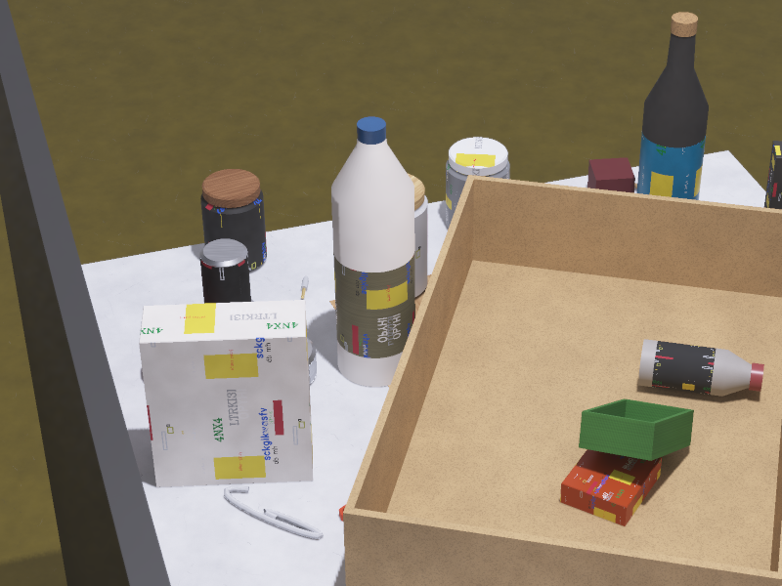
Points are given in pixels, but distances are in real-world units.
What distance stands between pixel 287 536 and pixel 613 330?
49.1cm

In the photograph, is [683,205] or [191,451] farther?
[683,205]

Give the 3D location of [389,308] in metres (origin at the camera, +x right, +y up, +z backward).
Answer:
(-0.002, -0.016, -1.859)

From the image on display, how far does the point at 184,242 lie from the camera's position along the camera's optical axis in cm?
345.2

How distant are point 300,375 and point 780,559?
497mm

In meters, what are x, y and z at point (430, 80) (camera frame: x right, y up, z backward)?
(0.091, 0.491, -3.984)

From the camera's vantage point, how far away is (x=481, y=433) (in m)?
1.849

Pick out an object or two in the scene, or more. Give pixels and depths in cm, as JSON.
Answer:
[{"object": "bottle", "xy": [696, 369], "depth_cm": 186.7}]

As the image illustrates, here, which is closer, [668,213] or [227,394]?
[227,394]

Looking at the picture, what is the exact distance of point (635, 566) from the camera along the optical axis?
1536 millimetres

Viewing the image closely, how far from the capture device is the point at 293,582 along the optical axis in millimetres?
1676

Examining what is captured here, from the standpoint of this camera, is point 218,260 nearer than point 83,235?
Yes

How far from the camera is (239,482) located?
179.1cm

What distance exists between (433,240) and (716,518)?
57.9 cm

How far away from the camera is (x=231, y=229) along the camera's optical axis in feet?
6.740

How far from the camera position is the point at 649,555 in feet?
5.022

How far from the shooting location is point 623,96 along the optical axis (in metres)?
3.913

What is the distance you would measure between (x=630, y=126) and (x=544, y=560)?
7.742ft
